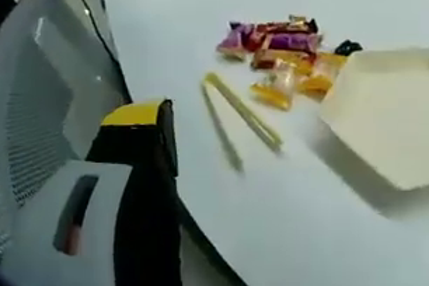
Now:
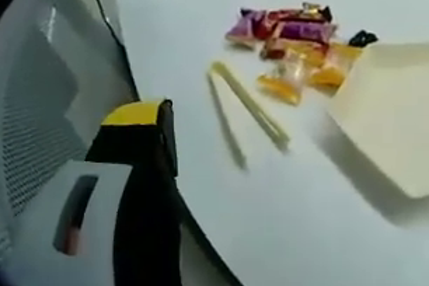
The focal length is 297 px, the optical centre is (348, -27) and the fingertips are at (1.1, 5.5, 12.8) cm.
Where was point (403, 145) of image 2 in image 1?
[391, 143]
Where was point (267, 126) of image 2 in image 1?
[261, 131]
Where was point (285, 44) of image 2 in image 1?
[274, 54]
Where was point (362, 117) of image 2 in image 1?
[350, 119]
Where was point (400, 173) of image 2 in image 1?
[390, 169]
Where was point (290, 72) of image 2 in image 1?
[281, 79]
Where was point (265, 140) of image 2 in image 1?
[259, 144]
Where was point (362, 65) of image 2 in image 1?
[348, 71]
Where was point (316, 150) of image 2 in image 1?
[308, 152]
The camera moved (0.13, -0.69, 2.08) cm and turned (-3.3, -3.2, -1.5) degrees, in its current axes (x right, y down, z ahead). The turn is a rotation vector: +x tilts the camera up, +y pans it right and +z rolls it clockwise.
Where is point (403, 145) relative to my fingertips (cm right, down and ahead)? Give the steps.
In image 1: (391, 143)
Lens distortion: large, but it has little effect on this depth
With the camera's turn undone = (391, 143) rotated by (3.3, 3.2, 1.5) degrees = (402, 124)
Shift in y = 124 − 145 = -21 px
Pixels from centre = 124 − (-27) = 151 px
Depth = (focal length × move down − pixels from centre × move ahead) / shift = (297 × (-0.69) − 151 × 2.08) / (-21) = (-204.93 − 314.08) / (-21) = -519.01 / (-21) = 24.7 cm
Right of the camera ≈ 5.3 cm
Down from the camera ≈ 16.5 cm
From the fingertips = (right, down, depth) − fingertips = (5.3, 16.5, 24.7) − (1.1, 5.5, 12.8) = (4.2, 11.0, 11.9) cm
Between the fingers? no
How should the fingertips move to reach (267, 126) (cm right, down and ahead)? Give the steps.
In image 1: (261, 131)
Lens distortion: too large to triangulate
Depth ≈ 26.4 cm
Right of the camera ≈ -8.1 cm
Down from the camera ≈ 15.5 cm
From the fingertips = (right, down, depth) − fingertips = (-8.1, 15.5, 26.4) − (1.1, 5.5, 12.8) = (-9.2, 10.0, 13.6) cm
Between the fingers? no
